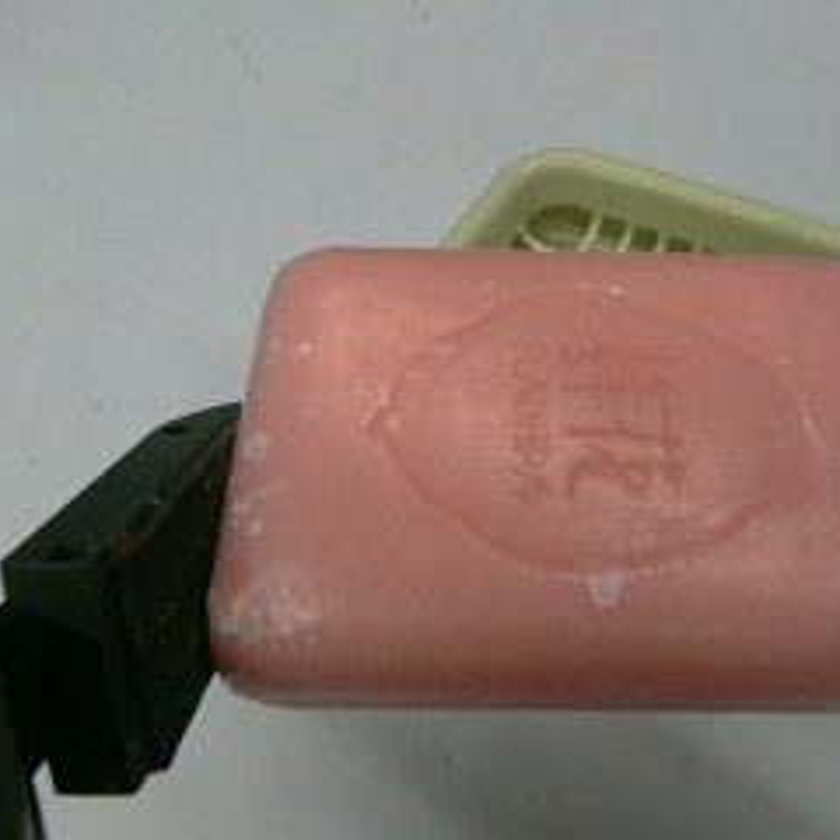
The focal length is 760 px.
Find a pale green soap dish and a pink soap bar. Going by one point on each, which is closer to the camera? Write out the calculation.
Pale green soap dish: at (568, 201), depth ≈ 21.4 cm
Pink soap bar: at (582, 498), depth ≈ 7.3 cm
Depths: 7.3 < 21.4
Closer: pink soap bar
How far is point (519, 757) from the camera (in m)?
0.16
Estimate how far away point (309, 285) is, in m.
0.09
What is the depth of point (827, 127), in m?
0.25
